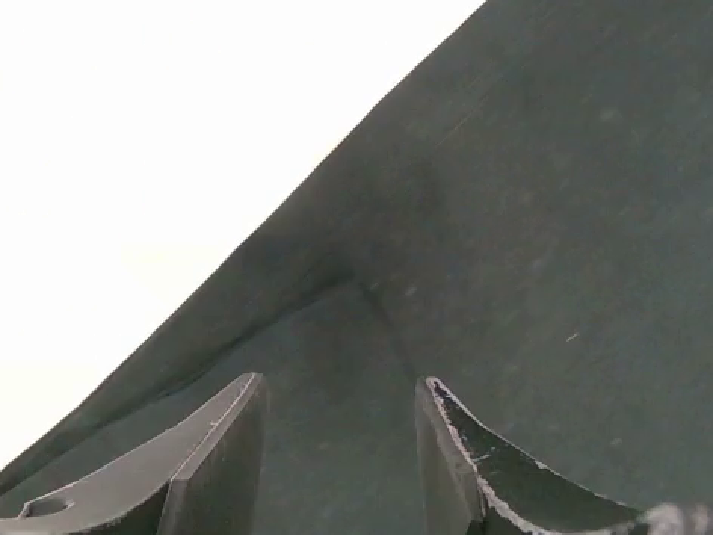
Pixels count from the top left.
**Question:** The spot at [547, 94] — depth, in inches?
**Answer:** ~6.8 in

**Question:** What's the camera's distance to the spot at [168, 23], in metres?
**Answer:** ~0.169 m

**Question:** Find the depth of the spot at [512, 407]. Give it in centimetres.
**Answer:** ~19.7 cm

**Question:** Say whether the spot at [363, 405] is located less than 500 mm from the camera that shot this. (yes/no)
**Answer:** yes

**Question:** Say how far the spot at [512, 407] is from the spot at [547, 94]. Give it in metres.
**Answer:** ~0.101 m

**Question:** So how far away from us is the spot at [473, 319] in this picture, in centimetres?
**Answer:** ~19.0 cm

